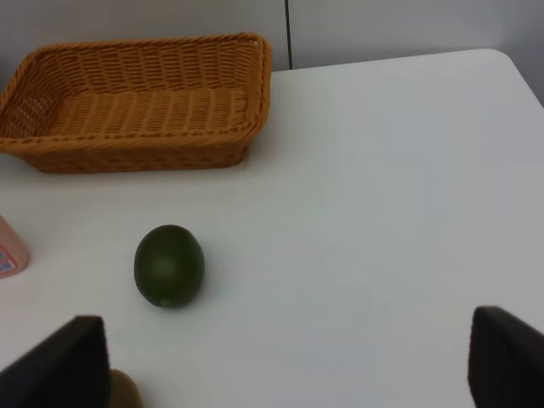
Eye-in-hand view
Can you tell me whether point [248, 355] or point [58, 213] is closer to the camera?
point [248, 355]
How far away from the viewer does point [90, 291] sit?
~458 mm
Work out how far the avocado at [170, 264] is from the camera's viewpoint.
~409 mm
